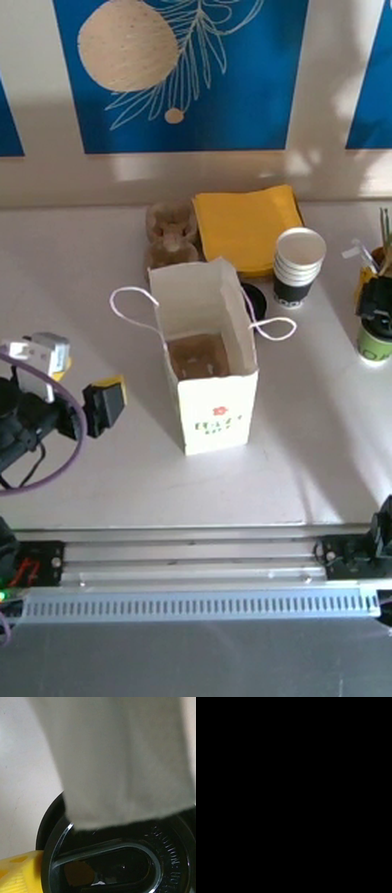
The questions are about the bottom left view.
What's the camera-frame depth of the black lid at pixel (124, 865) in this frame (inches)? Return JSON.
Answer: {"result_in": 3.5}
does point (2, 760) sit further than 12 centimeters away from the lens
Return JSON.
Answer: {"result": true}
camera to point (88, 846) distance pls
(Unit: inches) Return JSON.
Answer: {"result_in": 3.4}
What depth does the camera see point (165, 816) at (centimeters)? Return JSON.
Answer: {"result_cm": 8.2}
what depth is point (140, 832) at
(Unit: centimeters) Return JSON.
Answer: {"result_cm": 8.5}
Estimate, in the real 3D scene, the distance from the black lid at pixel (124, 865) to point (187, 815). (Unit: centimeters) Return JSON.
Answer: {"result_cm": 4.0}
